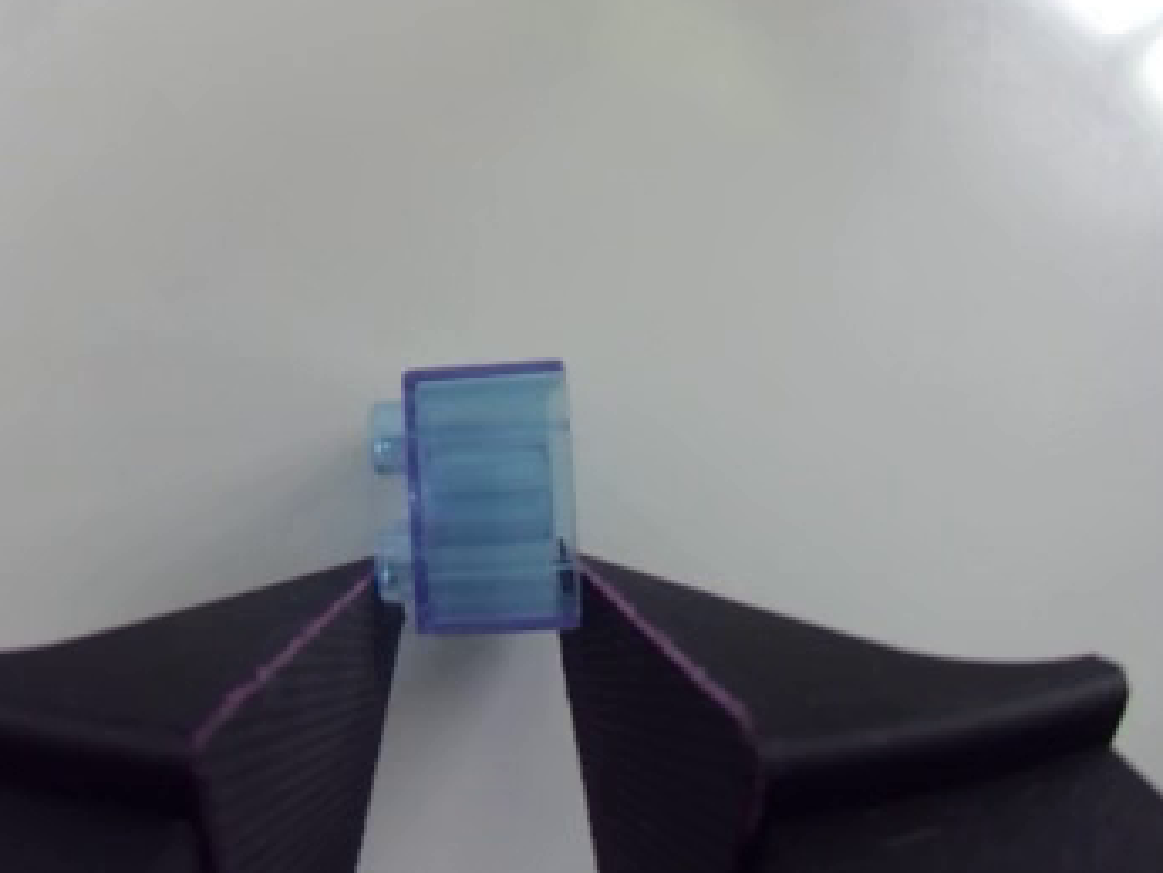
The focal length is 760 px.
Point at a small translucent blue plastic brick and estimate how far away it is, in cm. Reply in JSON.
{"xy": [476, 561], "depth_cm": 9.3}
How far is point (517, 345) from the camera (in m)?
0.126
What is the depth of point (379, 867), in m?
0.115
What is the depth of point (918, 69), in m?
0.132
